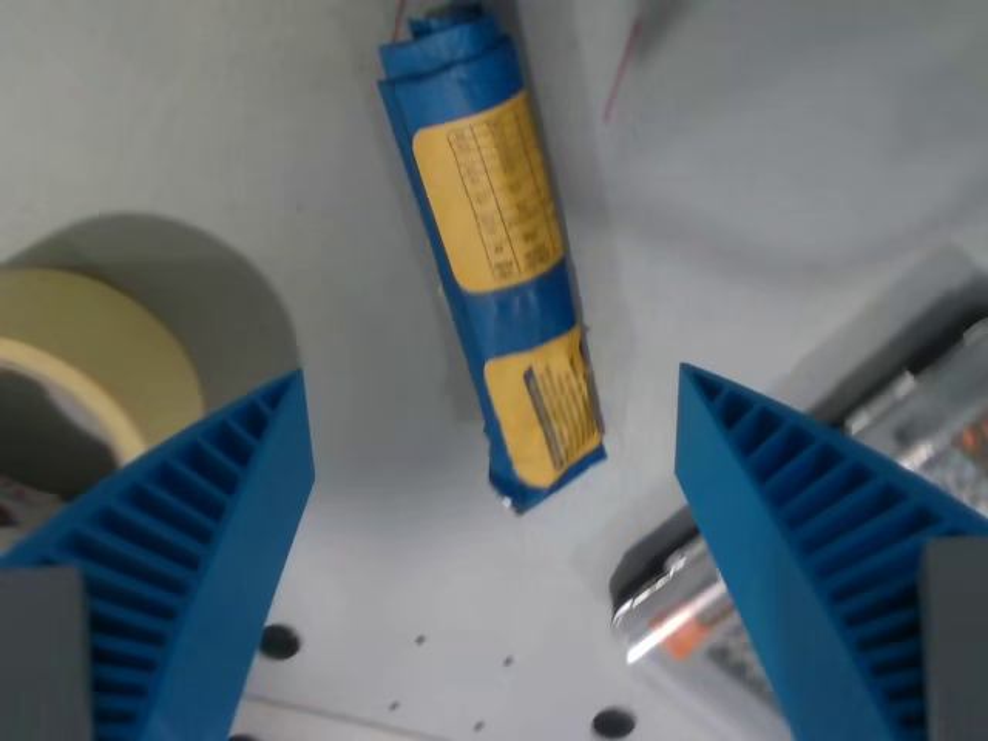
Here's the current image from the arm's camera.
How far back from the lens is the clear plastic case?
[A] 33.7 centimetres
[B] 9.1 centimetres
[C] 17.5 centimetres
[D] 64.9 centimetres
A
